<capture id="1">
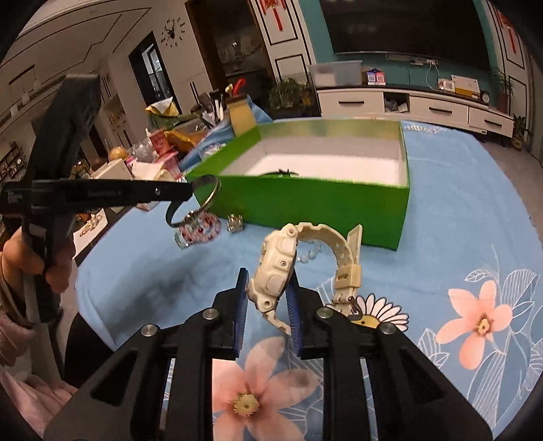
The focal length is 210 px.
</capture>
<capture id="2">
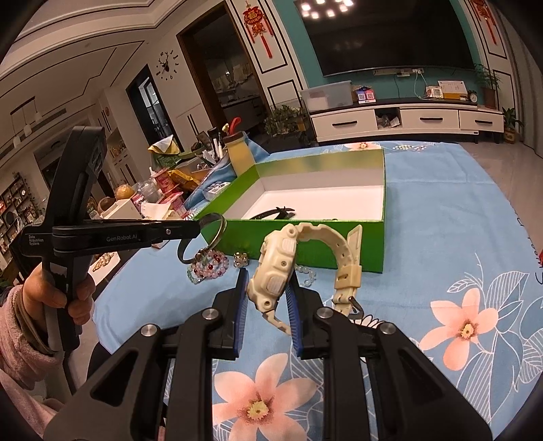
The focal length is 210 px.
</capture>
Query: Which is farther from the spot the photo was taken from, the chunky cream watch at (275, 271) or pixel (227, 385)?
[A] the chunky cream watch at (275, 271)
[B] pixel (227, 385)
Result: B
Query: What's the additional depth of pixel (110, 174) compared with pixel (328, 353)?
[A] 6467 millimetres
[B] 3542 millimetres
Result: B
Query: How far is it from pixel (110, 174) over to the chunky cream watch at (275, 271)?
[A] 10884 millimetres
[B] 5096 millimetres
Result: B
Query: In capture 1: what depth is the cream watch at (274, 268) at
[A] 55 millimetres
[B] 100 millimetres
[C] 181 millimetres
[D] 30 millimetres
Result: B
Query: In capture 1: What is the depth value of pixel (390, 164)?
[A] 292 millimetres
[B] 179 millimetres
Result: A
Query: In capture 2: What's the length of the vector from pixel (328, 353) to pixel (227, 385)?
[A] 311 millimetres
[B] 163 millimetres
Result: B
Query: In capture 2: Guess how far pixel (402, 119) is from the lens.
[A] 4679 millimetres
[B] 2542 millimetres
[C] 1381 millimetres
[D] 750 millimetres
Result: C
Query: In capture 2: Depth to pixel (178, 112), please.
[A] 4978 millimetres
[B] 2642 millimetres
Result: B
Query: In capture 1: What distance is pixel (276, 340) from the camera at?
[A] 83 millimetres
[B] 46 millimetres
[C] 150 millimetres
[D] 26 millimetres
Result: C
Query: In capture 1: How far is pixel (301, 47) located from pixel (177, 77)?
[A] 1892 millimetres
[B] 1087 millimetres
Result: A
